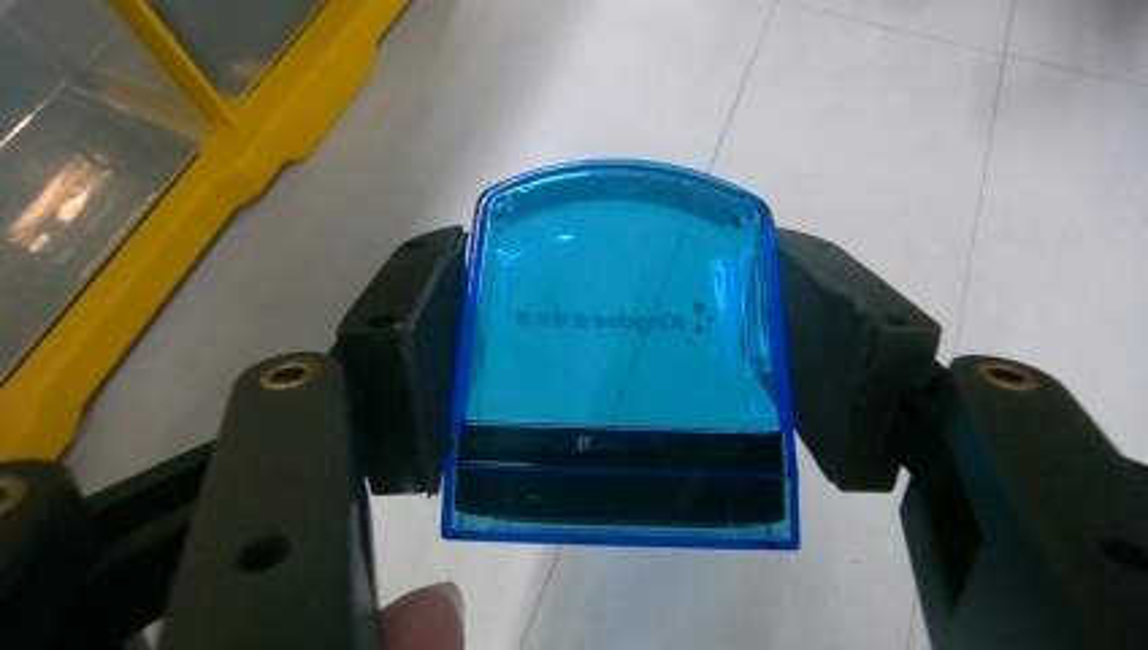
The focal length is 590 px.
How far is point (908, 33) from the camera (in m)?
0.241
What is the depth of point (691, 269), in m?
0.097
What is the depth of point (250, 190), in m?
0.204
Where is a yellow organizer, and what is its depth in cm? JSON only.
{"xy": [250, 112], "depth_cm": 20.1}
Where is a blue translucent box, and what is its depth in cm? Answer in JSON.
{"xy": [624, 423], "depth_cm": 9.0}
